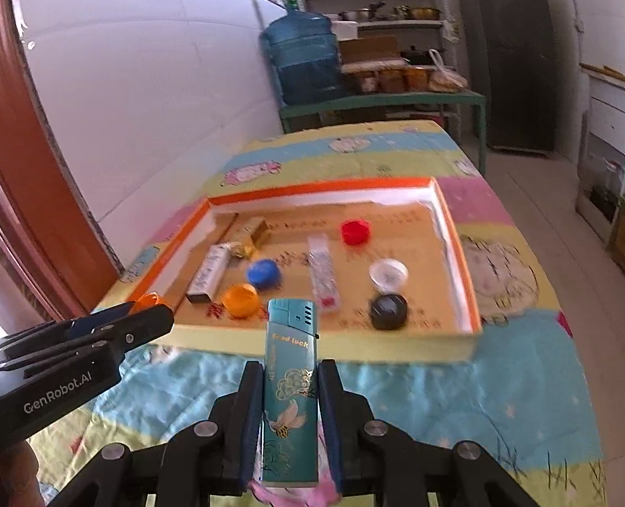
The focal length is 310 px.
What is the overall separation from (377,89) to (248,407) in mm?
1255

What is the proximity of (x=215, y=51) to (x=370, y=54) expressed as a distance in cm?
69.0

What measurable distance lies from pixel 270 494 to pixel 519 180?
1905mm

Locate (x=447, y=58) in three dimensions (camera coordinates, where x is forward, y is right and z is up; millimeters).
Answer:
(1708, 964, 1410)

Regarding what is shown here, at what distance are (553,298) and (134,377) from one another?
1.211 ft

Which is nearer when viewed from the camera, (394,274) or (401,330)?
(401,330)

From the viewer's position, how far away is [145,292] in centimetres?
28.0

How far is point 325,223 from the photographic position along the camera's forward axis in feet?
1.148

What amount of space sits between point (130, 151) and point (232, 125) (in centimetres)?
39.7

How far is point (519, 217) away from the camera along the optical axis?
1181mm

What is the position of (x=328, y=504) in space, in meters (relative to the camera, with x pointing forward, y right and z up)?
(0.125, 0.011, -0.133)

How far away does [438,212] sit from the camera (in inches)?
12.31

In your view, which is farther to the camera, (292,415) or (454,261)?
(454,261)

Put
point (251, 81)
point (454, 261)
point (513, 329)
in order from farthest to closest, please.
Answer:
1. point (251, 81)
2. point (454, 261)
3. point (513, 329)

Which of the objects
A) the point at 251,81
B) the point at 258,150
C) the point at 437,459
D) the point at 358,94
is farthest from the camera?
the point at 358,94

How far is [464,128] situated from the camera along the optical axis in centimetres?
209.4

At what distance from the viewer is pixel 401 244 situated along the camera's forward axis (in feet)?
0.946

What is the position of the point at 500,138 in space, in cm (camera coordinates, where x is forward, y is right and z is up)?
(176.4, 131.8, 84.5)

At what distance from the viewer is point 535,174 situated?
4.941 ft

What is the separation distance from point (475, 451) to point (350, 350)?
0.437 ft

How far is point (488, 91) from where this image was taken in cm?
161.7

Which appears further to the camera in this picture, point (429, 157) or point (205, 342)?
point (429, 157)

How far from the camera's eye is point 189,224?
1.192 ft
